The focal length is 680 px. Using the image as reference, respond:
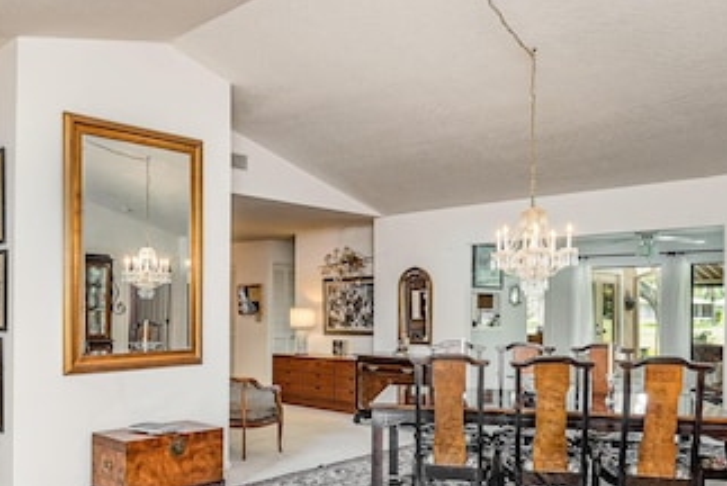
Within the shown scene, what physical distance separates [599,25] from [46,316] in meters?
3.87

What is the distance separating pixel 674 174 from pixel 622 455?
11.4 feet

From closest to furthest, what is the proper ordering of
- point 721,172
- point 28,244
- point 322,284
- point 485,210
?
point 28,244
point 721,172
point 485,210
point 322,284

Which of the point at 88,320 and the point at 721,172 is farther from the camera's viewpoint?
the point at 721,172

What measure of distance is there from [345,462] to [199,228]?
2355mm

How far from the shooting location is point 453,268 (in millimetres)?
7987

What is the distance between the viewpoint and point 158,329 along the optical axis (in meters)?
4.81

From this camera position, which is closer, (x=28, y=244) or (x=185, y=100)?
(x=28, y=244)

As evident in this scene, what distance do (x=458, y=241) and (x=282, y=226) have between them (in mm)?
2407

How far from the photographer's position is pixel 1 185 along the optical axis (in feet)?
14.4

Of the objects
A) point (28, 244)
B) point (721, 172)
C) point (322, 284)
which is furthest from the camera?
point (322, 284)

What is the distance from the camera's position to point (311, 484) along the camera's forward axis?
487 cm

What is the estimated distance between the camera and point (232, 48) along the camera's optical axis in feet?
16.5

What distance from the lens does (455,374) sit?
380cm

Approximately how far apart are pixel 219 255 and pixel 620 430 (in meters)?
3.10

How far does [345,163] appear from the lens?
705 centimetres

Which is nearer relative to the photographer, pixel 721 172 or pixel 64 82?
pixel 64 82

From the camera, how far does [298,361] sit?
9323 mm

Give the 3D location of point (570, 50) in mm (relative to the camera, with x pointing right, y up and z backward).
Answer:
(1278, 1182, -4652)

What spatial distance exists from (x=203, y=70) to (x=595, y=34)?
2.77 m

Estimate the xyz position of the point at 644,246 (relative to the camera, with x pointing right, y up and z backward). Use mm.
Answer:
(2821, -79, -7299)

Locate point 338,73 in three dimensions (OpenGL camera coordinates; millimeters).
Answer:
(-212, 1248, -5304)

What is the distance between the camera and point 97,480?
4270mm
